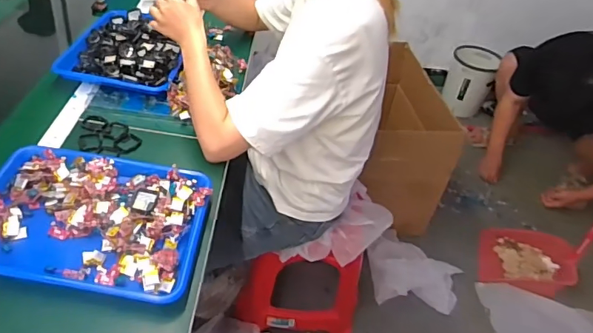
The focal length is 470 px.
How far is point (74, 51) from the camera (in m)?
1.040
